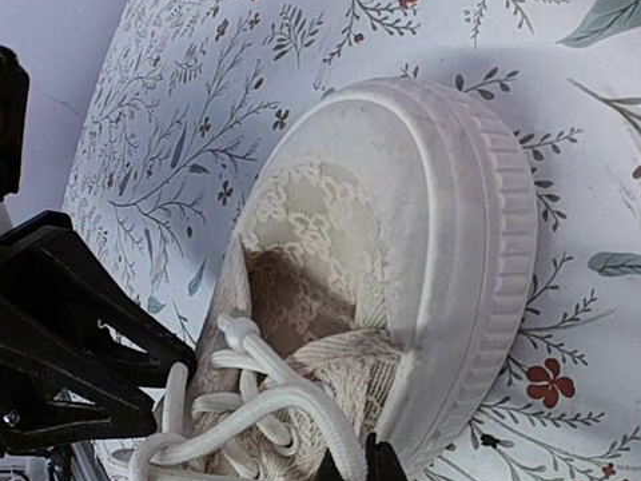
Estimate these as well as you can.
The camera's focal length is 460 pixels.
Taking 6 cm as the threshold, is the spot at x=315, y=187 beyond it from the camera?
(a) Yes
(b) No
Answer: (a)
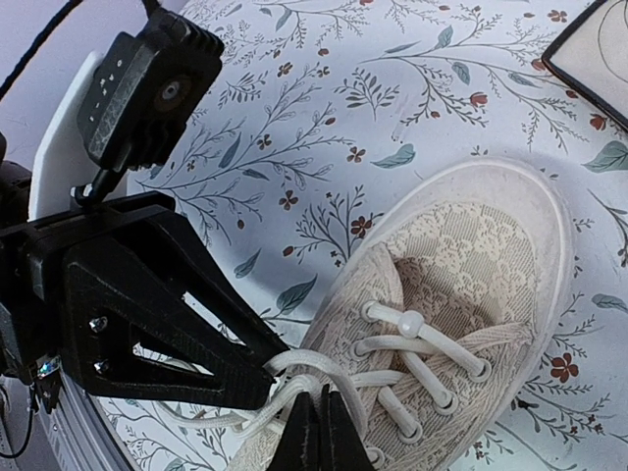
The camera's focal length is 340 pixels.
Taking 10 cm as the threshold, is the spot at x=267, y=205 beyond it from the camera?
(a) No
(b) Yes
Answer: (b)
